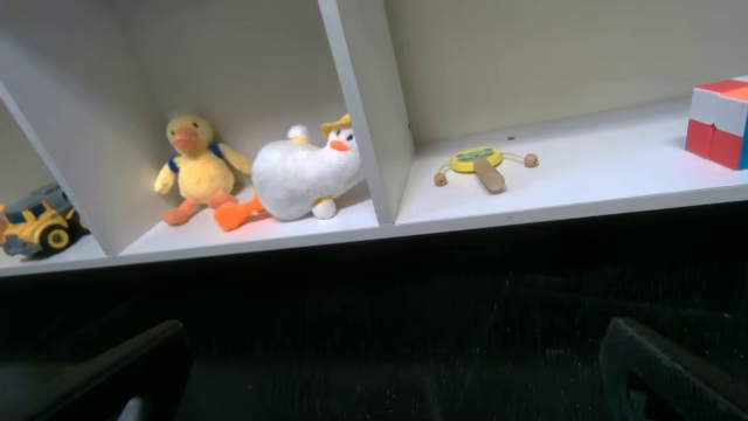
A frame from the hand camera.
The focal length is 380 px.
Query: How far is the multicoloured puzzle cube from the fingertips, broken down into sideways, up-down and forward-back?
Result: right by 9.8 inches, up by 0.1 inches, forward by 8.3 inches
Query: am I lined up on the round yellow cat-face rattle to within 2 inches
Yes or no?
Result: no
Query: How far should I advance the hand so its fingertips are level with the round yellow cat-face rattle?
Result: 11.3 inches
